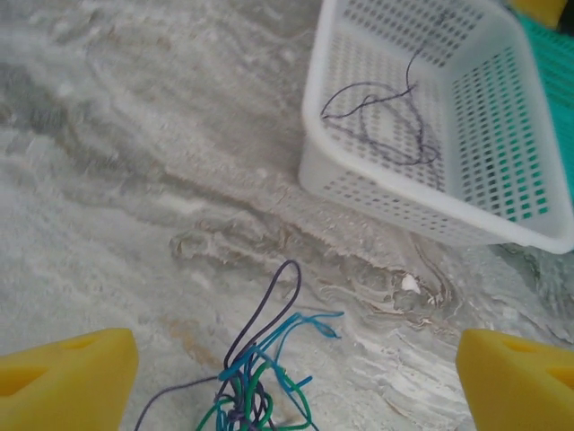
Q: Tell me whether the jaws would still fall short of the white basket near (x=493, y=188) once pushed 30 in along their axis.
A: No
Q: Tell me whether the white basket near (x=493, y=188) sits left of the fingers.
A: No
